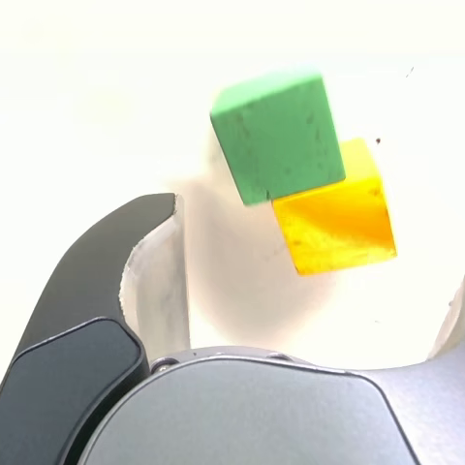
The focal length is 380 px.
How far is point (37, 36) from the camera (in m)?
0.174
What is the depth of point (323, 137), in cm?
13.3
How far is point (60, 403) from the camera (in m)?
0.062
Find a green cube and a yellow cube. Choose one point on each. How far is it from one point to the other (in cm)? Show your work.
Green cube: pixel (282, 131), depth ≈ 13.5 cm
Yellow cube: pixel (337, 215), depth ≈ 14.8 cm
Gap across the image ≈ 3.9 cm
Depth gap = 14.8 - 13.5 = 1.3 cm
Total distance = sqrt(gap across the image^2 + depth gap^2) = sqrt(3.9^2 + 1.3^2) = 4.1 cm
